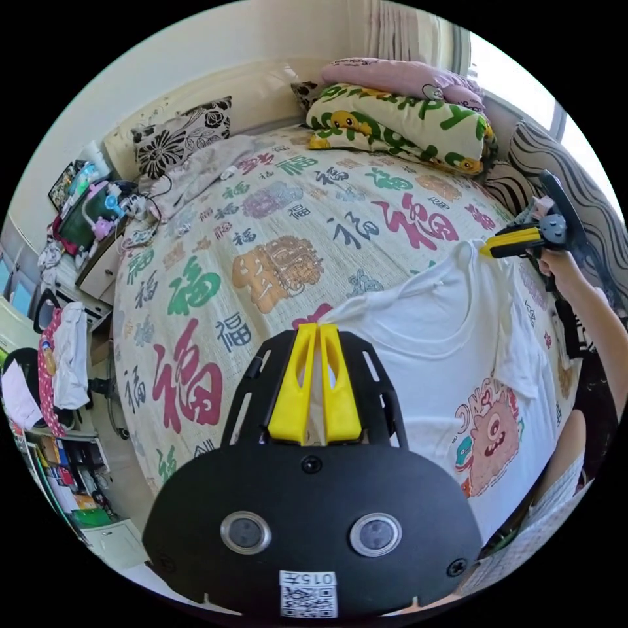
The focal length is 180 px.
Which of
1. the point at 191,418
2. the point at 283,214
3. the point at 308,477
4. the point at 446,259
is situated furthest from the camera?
the point at 283,214

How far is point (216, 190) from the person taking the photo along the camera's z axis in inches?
21.52

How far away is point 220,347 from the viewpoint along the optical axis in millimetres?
320

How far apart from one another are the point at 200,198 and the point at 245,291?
1.849 ft

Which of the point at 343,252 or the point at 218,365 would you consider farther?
the point at 343,252

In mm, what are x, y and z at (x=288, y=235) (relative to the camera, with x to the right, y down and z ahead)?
(-67, -201, 407)

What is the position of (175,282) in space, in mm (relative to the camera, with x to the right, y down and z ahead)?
(-376, -100, 395)

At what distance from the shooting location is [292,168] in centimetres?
54.3

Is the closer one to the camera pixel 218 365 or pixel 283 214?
pixel 218 365

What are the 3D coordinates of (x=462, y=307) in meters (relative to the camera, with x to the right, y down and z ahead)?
(0.301, -0.026, 0.310)

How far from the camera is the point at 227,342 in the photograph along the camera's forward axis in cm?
32.3

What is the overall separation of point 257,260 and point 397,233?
334 mm

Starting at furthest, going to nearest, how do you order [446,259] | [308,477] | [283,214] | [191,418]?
[283,214]
[446,259]
[191,418]
[308,477]

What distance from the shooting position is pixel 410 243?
0.375 meters

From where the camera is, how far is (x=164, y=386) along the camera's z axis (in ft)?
0.991

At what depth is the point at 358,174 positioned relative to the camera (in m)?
0.496

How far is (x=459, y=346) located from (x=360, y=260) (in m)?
0.265

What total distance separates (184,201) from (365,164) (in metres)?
0.737

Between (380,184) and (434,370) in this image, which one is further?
(380,184)

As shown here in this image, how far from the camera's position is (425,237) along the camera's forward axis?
15.01 inches

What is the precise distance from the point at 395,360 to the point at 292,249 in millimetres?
309

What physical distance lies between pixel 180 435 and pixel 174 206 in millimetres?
807

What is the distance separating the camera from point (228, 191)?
1.734 feet
